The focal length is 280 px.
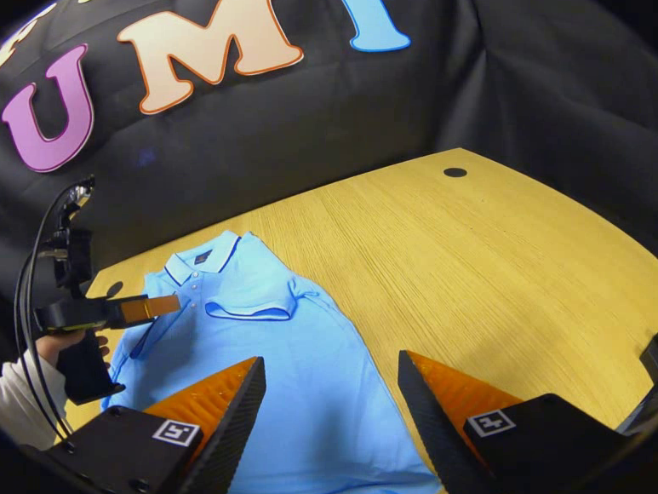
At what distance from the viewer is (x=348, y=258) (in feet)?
1.29

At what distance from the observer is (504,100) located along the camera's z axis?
540 mm

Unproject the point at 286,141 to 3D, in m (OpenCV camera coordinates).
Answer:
(-0.093, -0.261, 0.551)

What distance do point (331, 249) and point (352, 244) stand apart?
0.03 m

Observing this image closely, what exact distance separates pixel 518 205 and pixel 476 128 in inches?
15.52

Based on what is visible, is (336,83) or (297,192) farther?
(297,192)

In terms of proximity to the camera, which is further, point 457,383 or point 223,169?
point 223,169

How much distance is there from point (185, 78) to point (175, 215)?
0.35 m

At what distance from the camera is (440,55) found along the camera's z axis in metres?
0.51

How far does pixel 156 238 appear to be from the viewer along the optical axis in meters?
0.57

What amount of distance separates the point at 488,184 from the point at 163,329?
0.65 meters

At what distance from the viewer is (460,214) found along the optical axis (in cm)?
41.5

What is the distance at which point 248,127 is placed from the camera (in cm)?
50.6

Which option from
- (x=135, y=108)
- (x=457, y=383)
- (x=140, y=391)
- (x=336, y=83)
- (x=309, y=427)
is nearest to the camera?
(x=457, y=383)

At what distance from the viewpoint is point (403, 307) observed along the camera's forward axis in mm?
297

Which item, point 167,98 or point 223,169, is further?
point 223,169

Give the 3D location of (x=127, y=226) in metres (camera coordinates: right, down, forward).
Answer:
(-0.488, -0.054, 0.525)

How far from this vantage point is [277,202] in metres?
0.62

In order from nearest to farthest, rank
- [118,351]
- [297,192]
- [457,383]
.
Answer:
[457,383], [118,351], [297,192]

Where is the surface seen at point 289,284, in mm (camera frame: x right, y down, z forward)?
(-51, 55, 347)

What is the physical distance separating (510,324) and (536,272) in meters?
0.10

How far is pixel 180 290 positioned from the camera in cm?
41.0

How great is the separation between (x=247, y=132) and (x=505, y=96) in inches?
27.52
